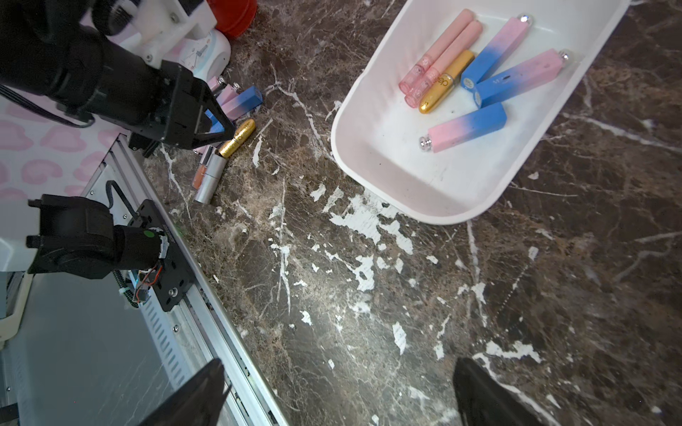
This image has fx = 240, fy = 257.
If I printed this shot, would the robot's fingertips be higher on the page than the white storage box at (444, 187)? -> No.
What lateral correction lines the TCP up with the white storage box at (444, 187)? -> It comes to 0.111 metres right.
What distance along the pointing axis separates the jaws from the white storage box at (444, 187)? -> Something like 0.179 metres.
